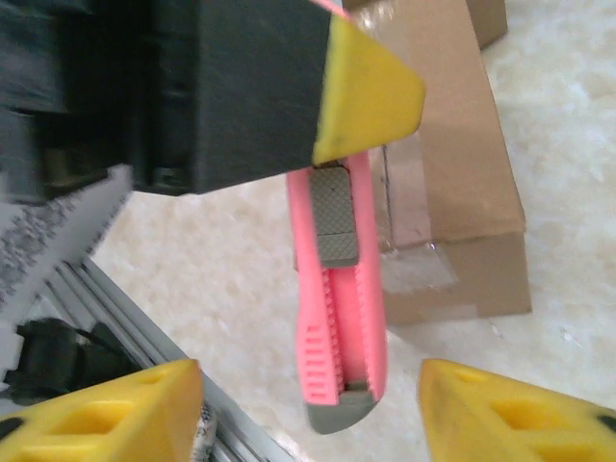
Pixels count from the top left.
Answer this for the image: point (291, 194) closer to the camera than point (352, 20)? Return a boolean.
true
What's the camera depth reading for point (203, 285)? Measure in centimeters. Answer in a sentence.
Along the camera's viewing axis, point (203, 285) is 50.5 centimeters out.
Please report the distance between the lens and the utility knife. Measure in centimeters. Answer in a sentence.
The range from the camera to the utility knife is 13.8 centimeters.
